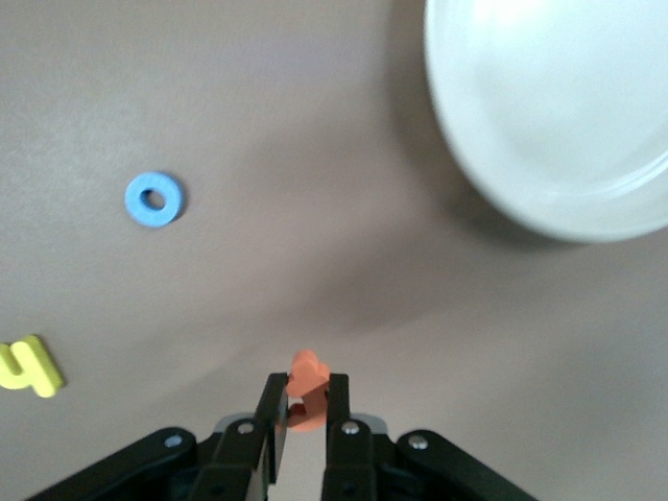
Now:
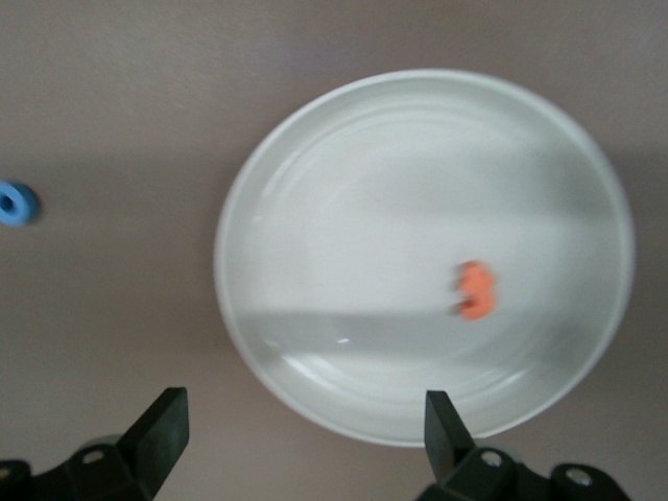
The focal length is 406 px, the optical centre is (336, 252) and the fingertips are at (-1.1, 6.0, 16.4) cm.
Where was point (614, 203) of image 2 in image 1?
out of view
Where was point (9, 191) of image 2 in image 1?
[152, 181]
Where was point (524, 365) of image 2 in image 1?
out of view
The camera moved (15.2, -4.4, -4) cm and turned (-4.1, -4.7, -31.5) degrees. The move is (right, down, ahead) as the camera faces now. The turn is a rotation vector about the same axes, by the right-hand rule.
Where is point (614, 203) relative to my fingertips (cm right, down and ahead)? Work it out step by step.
In image 1: out of view, so can't triangulate
Estimated depth ≈ 17.4 cm
Right of the camera ≈ 12.1 cm
Down from the camera ≈ -2.1 cm
From the fingertips = (right, down, depth) − fingertips = (12.1, -2.1, 17.4) − (-1.1, 6.0, 16.4) = (13.2, -8.1, 1.0) cm
Would closing now pinch that exact spot? no
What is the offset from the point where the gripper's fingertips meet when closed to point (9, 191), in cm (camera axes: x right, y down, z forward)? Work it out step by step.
In image 1: (152, 181)
Lens distortion: small
With the camera's turn undone = (152, 181) rotated by (4.1, 4.7, 31.5) degrees = (256, 77)
Parallax in x = 256 − 9 = 247 px
Pixels from centre = 256 − 336 = -80 px
Depth = (focal length × move right − pixels from centre × move ahead) / parallax = (406 × 15.2 − (-80) × (-4)) / 247 = (6171.2 − 320) / 247 = 5851.2 / 247 = 23.7 cm
Right of the camera ≈ -19.4 cm
Down from the camera ≈ -3.6 cm
From the fingertips = (right, down, depth) − fingertips = (-19.4, -3.6, 23.7) − (-1.1, 6.0, 16.4) = (-18.3, -9.6, 7.3) cm
Would closing now pinch that exact spot? no
